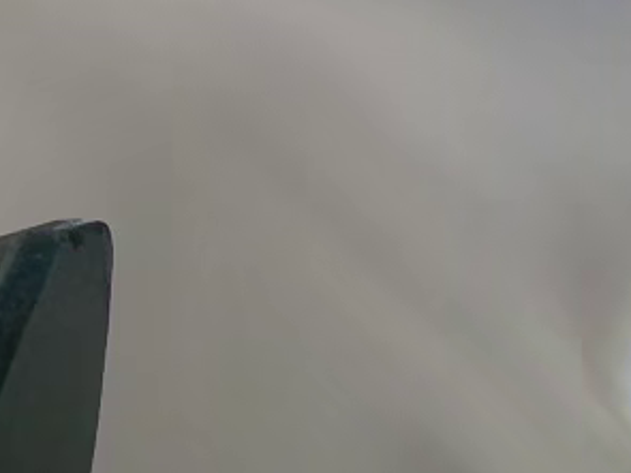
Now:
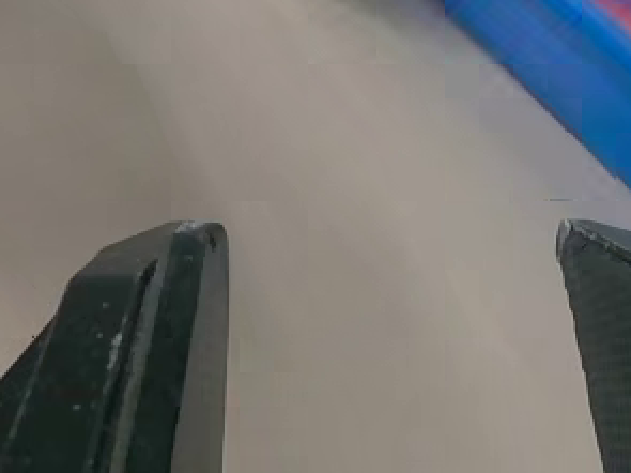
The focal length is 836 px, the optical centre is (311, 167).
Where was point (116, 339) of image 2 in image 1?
on the gripper
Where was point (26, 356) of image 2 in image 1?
on the gripper
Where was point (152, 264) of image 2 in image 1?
on the gripper
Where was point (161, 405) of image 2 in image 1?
on the gripper
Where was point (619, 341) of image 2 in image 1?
on the gripper
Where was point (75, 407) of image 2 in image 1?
on the gripper
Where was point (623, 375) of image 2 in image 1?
on the gripper
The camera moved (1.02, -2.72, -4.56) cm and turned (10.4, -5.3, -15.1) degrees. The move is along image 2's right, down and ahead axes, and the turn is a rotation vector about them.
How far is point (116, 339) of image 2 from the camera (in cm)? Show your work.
In image 1: it moves with the camera, so can't triangulate
Depth by eye ≈ 6.8 cm
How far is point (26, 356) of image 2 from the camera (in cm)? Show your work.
In image 1: it moves with the camera, so can't triangulate
Depth by eye ≈ 6.8 cm
